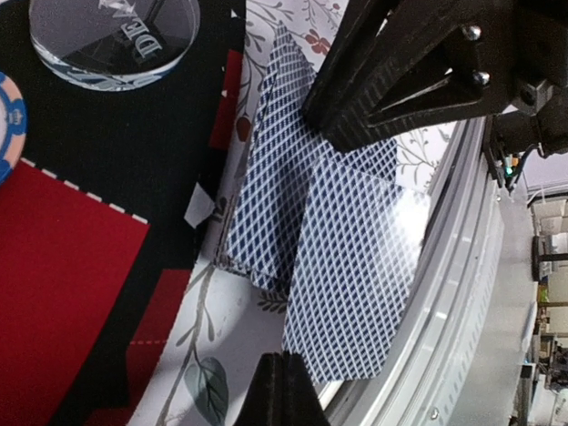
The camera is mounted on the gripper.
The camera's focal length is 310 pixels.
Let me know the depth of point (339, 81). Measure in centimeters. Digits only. 10.0
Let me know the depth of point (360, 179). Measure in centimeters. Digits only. 10.2
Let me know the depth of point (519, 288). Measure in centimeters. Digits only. 41.1
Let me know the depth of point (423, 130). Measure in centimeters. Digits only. 21.4
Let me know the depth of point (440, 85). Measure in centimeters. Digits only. 10.6
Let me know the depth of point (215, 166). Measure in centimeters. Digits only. 10.2
